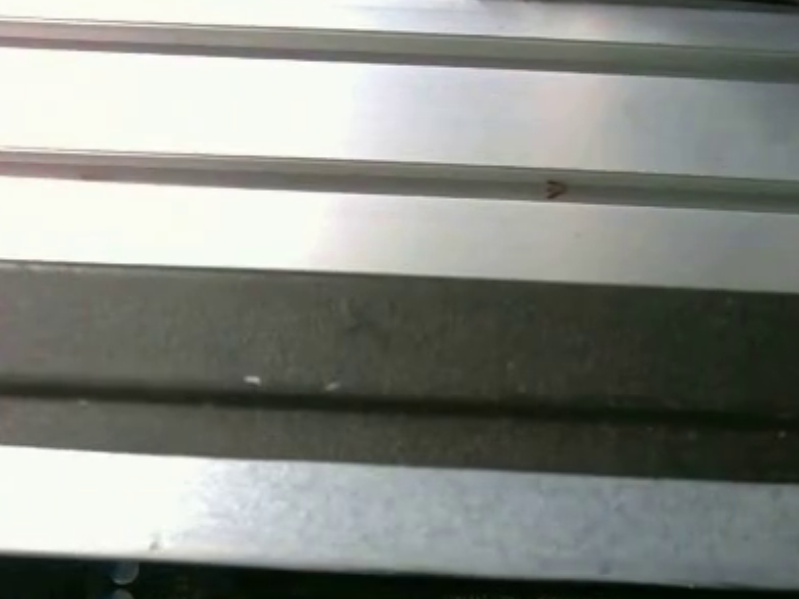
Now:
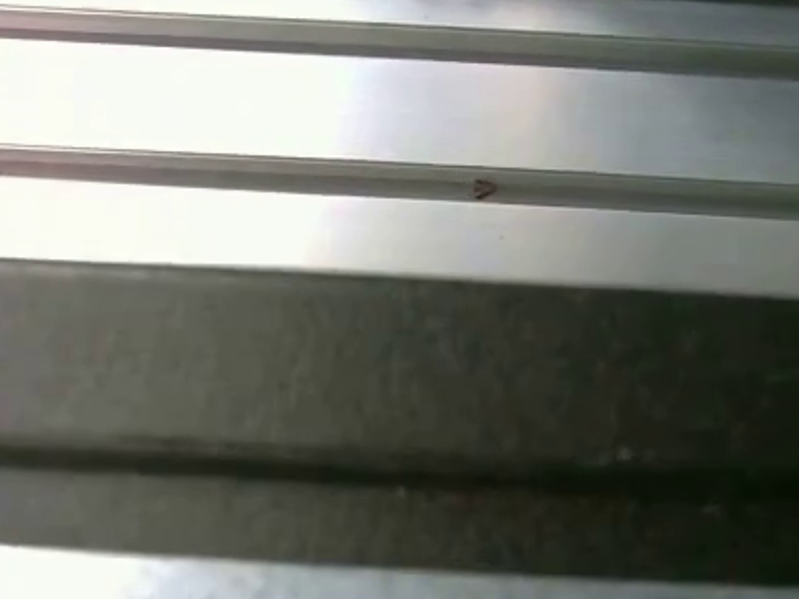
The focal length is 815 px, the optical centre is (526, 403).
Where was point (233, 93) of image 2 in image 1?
[323, 100]
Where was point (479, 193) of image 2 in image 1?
[550, 193]
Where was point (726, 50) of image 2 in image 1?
[781, 57]
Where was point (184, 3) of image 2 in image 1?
[275, 16]
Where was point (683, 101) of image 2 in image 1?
[742, 106]
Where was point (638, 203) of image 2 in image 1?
[701, 201]
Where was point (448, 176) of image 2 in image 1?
[524, 178]
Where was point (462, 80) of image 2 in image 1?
[536, 88]
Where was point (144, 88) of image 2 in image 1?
[239, 97]
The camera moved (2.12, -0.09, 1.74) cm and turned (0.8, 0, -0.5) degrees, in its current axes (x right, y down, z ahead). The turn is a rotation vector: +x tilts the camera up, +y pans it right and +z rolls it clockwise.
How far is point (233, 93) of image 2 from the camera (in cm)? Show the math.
Same point in image 1: (323, 100)
Lens distortion: small
Without the rotation = (323, 100) rotated by (-0.8, 0, 0.5) degrees = (327, 111)
Shift in x = 327 - 233 = 94 px
Pixels from centre = 327 - 526 = -199 px
Depth = (focal length * move right - pixels from centre * move ahead) / shift = (815 * 2.12 - (-199) * 1.74) / 94 = (1727.8 - (-346.26)) / 94 = 2074.06 / 94 = 22.1 cm
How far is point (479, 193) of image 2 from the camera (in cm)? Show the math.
Same point in image 1: (550, 193)
Lens distortion: small
Without the rotation = (550, 193) rotated by (-0.8, 0, 0.5) degrees = (552, 205)
Shift in x = 552 - 479 = 73 px
Pixels from centre = 552 - 526 = 26 px
Depth = (focal length * move right - pixels from centre * move ahead) / shift = (815 * 2.12 - 26 * 1.74) / 73 = (1727.8 - 45.24) / 73 = 1682.56 / 73 = 23.0 cm
